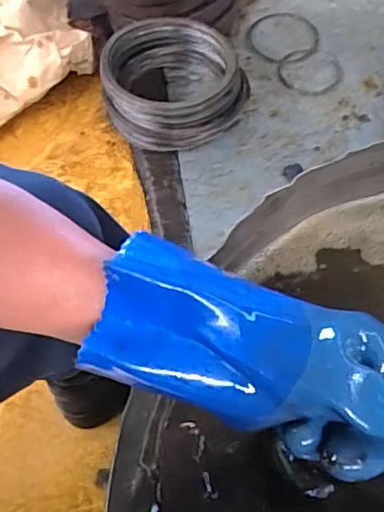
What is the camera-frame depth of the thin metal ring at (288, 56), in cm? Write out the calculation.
Edges: (244, 36), (320, 36)
True size parallel to the image plane ~ 14.5 cm
Size in pixels = 320 - 244 = 76 px
Focal length ~ 570 px
Depth = focal length * true size / size in pixels = 570 * 14.5 / 76 = 108.8 cm
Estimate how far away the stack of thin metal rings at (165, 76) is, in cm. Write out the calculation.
Edges: (102, 84), (248, 84)
True size parallel to the image plane ~ 24.5 cm
Size in pixels = 248 - 102 = 146 px
Depth = focal length * true size / size in pixels = 570 * 24.5 / 146 = 95.7 cm
